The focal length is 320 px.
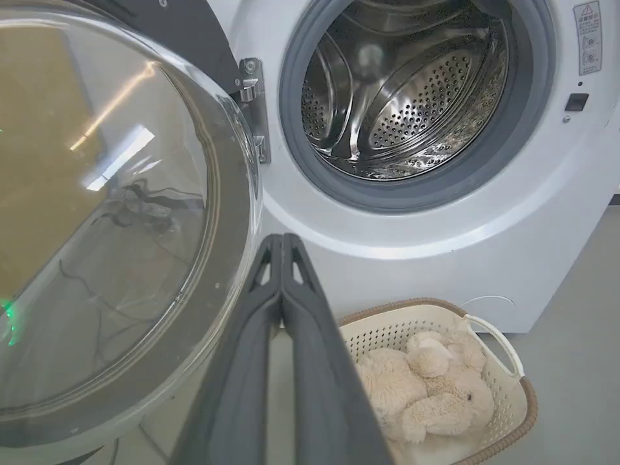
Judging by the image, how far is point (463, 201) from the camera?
49.2cm

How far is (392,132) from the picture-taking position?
798 mm

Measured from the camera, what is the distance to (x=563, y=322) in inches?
28.06

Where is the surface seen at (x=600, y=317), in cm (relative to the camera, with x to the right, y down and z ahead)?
(64.4, 18.9, 72.0)

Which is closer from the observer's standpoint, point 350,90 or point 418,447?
point 418,447

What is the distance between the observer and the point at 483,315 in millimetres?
625

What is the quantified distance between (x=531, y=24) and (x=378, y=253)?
1.171 ft

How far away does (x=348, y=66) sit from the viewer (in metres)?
0.712

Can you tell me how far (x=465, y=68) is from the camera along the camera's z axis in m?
0.657

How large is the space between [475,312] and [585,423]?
0.801 feet

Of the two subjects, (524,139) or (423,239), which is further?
(423,239)

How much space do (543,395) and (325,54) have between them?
0.802 m

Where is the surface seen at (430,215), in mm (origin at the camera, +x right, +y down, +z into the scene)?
(187, -27, 508)

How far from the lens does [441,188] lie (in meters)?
0.482

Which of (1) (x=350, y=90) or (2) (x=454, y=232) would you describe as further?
(1) (x=350, y=90)

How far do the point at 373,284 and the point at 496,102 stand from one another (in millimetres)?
339

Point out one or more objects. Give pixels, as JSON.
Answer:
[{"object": "door", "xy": [46, 227]}]

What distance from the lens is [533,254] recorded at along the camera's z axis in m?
0.528
